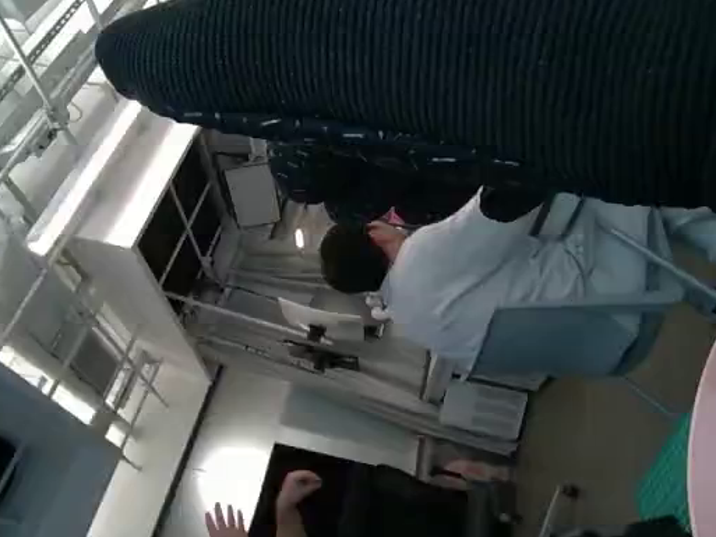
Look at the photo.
- camera to the glove at pixel (x=500, y=70) distance pls
- 2.7 in
- Can you tell how far pixel (x=380, y=275) is from the camera?
- 48.0 in
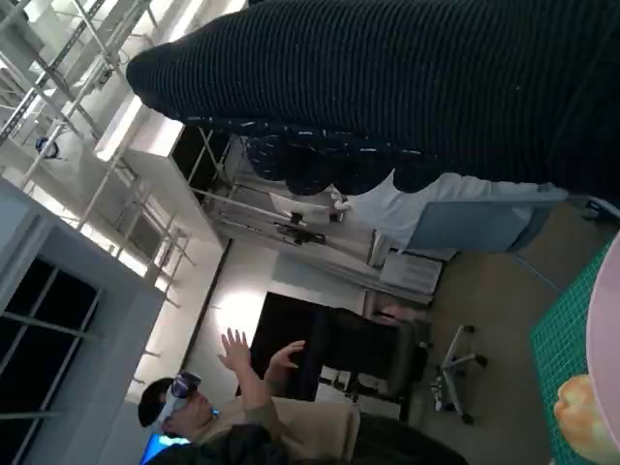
- camera to pixel (x=201, y=61) distance pls
- 3.3 in
- Can you tell how far pixel (x=209, y=92) is from the camera?
- 3.3 in
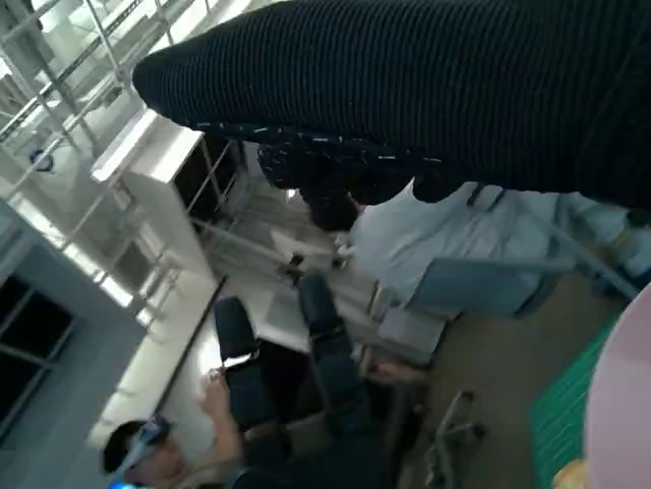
- camera to the glove at pixel (x=427, y=92) distance pls
- 2.4 in
- Can you tell how far pixel (x=505, y=131) is from the camera?
- 2.3 in
